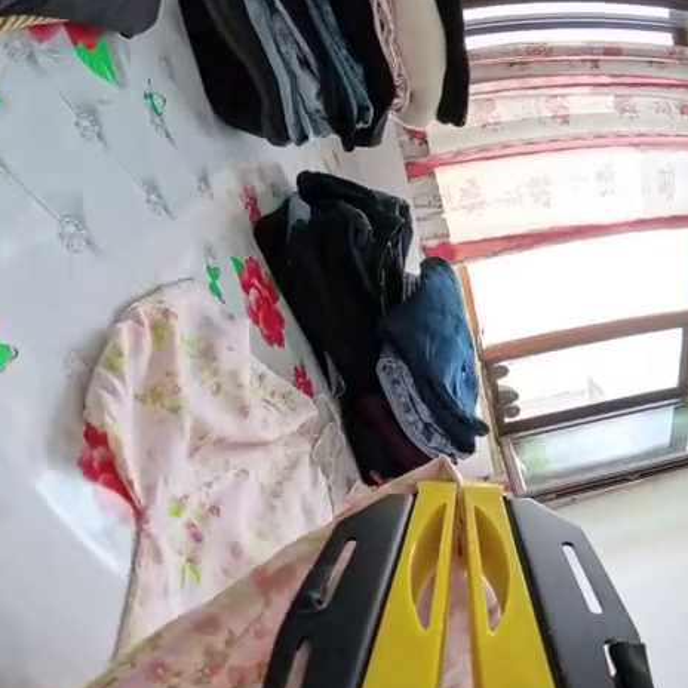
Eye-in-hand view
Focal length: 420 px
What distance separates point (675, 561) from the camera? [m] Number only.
1.55
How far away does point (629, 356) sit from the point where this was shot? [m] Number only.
2.22
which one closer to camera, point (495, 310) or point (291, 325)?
point (291, 325)
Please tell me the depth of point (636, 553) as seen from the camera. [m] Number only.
1.70
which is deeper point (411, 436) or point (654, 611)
point (654, 611)
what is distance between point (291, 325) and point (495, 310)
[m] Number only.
1.76
